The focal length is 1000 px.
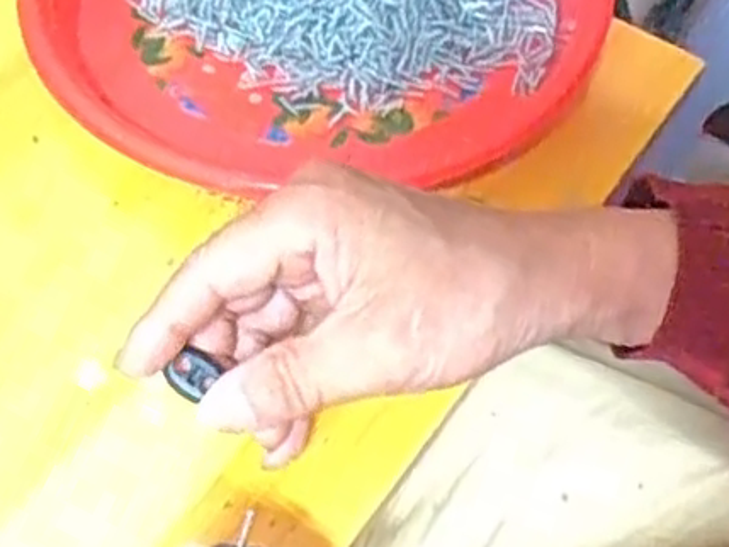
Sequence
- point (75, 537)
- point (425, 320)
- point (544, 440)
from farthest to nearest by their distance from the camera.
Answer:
point (544, 440) > point (75, 537) > point (425, 320)

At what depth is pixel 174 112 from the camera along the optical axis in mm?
427

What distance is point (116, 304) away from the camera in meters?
0.378

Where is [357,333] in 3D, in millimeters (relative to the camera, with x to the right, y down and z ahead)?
(-2, 18, 295)

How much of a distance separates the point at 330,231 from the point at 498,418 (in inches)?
6.07

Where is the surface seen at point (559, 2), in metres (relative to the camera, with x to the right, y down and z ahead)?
(0.089, -0.124, 0.460)

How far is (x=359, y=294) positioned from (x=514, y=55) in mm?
195

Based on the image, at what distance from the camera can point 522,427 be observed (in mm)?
412

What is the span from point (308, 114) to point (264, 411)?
0.539ft

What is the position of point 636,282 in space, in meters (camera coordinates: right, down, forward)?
(0.086, 0.003, 0.318)

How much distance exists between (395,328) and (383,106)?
0.164 meters

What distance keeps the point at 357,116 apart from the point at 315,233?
145mm

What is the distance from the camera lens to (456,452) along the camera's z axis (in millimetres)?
415

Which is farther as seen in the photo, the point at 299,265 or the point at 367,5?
the point at 367,5

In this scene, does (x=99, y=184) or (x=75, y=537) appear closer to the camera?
(x=75, y=537)

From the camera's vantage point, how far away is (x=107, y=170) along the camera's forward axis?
0.422 meters

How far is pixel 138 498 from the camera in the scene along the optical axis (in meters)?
0.361

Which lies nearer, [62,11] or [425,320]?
[425,320]

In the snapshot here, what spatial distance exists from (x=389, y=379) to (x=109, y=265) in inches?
5.93

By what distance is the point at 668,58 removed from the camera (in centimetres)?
46.0

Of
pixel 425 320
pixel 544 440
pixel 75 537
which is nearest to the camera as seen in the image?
pixel 425 320

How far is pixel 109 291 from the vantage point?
38.2 cm

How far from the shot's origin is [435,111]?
432 millimetres
